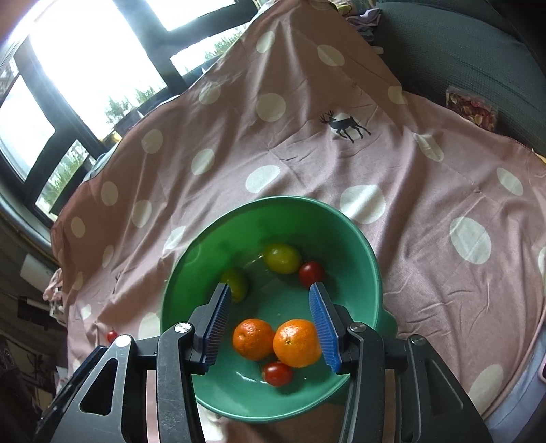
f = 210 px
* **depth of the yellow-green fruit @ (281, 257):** 22.3 cm
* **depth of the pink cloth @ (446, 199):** 21.1 cm
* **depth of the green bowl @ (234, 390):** 15.6 cm
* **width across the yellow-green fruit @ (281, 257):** 4.2 cm
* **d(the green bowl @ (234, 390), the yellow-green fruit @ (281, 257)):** 14.6 cm
